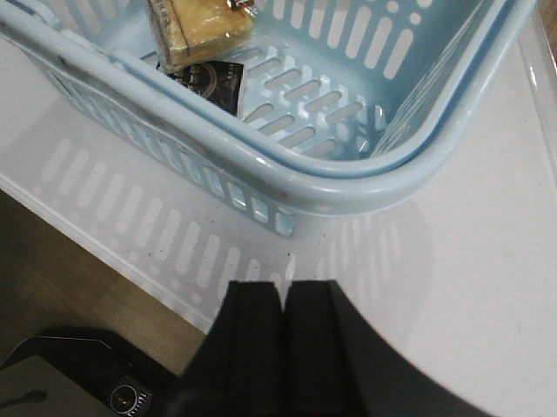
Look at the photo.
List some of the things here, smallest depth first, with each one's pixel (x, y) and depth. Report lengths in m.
1. yellow wrapped snack: [187, 32]; 0.330 m
2. black packet: [219, 82]; 0.361 m
3. light blue plastic basket: [349, 107]; 0.389 m

